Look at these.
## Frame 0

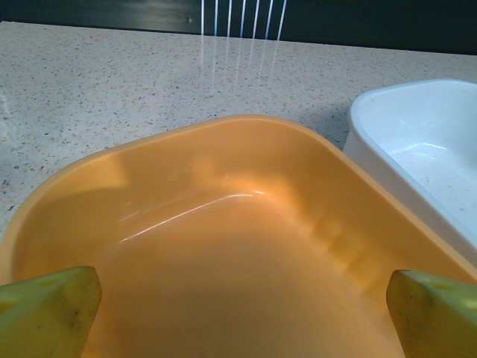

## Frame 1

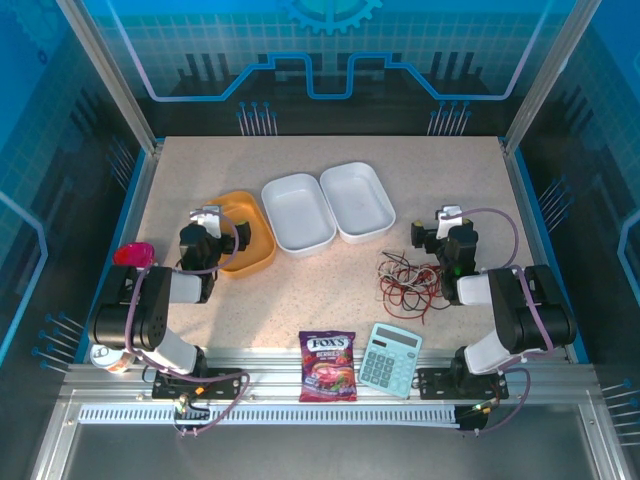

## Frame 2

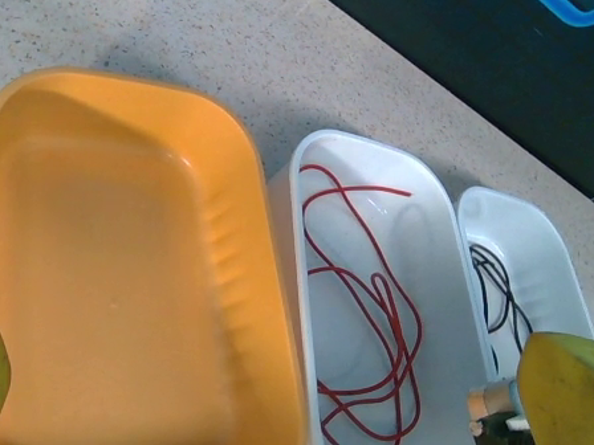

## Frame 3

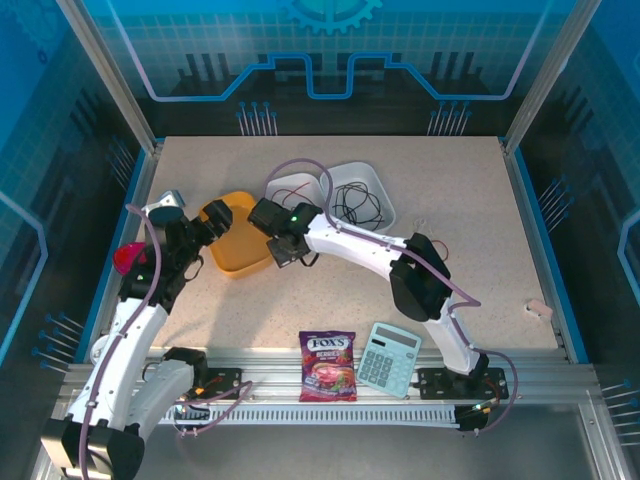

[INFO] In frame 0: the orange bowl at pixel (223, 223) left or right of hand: left
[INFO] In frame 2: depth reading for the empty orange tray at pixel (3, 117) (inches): 10.6
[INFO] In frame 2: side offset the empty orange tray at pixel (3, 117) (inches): left 5.4
